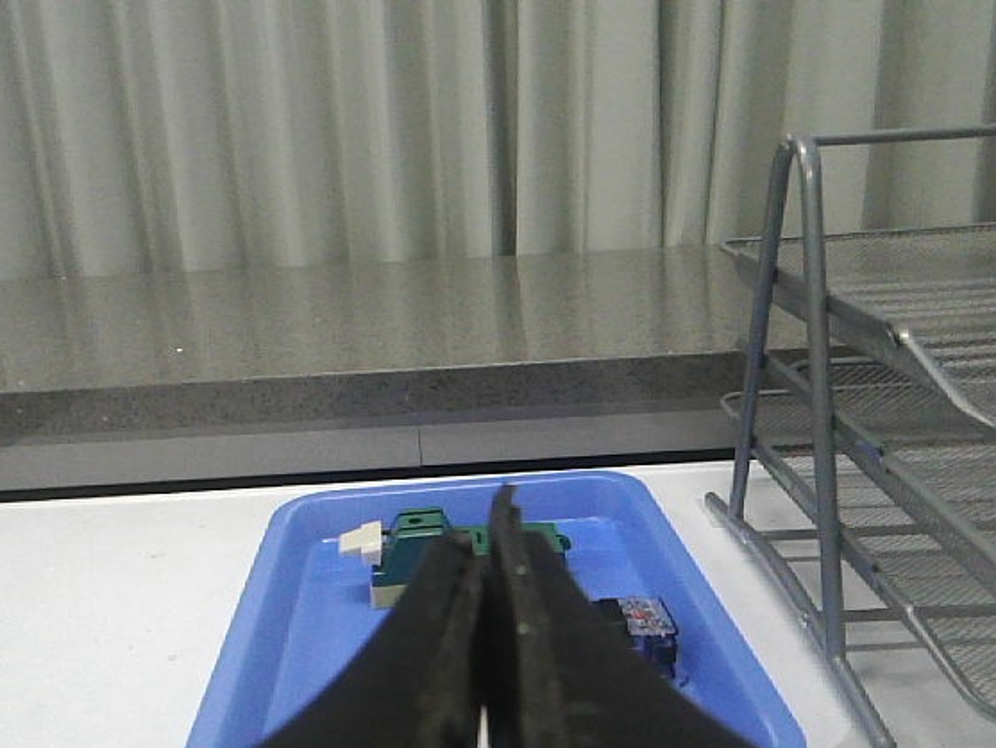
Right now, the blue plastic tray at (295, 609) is 18 inches from the gripper tips.
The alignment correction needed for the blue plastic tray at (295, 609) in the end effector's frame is 4 inches to the left and 9 inches down.
